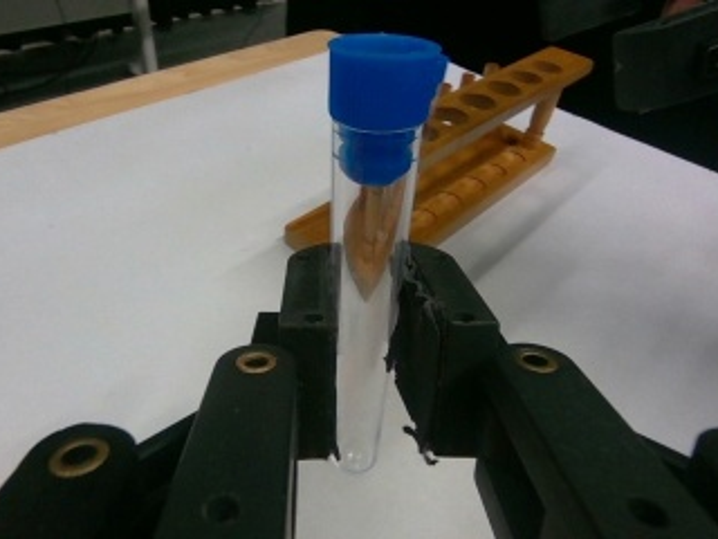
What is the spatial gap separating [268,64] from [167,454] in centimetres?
55.8

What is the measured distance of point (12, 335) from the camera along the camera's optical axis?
234 millimetres

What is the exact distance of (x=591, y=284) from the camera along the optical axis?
0.323 meters

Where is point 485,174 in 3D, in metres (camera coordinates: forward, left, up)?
(0.372, -0.094, 0.071)

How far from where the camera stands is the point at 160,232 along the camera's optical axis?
0.303 meters

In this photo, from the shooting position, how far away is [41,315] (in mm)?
245

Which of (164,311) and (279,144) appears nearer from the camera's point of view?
(164,311)

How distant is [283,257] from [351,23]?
119.7 centimetres

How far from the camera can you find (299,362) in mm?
75

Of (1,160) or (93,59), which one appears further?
(93,59)

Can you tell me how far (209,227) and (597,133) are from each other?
37.6cm

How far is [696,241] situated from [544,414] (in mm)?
383

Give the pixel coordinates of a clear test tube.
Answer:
(362, 337)

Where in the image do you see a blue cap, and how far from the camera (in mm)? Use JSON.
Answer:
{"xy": [384, 68], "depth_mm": 57}

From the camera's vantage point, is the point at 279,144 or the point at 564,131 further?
the point at 564,131

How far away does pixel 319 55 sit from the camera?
0.537 metres

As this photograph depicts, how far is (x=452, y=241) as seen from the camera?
0.335 m

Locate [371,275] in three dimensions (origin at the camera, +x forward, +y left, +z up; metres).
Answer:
(0.077, -0.002, -0.001)

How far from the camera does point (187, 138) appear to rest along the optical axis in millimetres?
384
